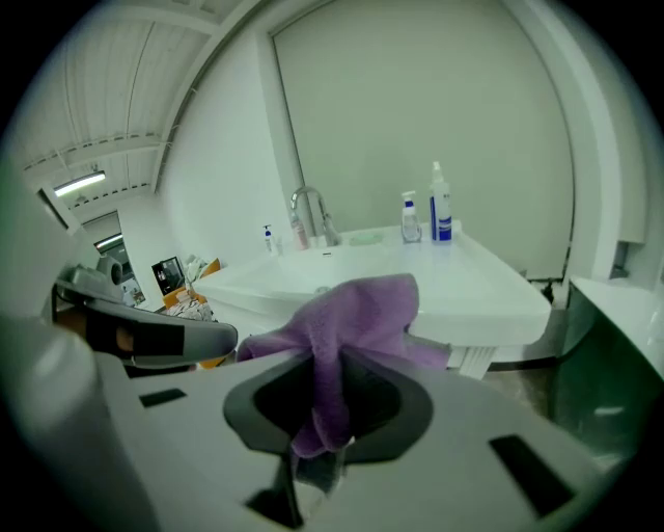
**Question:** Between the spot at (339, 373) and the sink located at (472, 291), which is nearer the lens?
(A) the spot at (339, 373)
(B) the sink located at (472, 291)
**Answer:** A

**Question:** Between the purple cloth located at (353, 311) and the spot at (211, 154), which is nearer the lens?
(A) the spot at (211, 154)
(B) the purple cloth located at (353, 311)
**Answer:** B

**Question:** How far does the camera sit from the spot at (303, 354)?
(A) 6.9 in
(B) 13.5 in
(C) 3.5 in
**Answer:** C

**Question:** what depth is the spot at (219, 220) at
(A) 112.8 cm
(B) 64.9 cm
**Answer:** A

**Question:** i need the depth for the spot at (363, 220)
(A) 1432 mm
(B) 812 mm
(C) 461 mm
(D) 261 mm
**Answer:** B

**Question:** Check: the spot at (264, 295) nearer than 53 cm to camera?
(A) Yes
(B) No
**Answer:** A

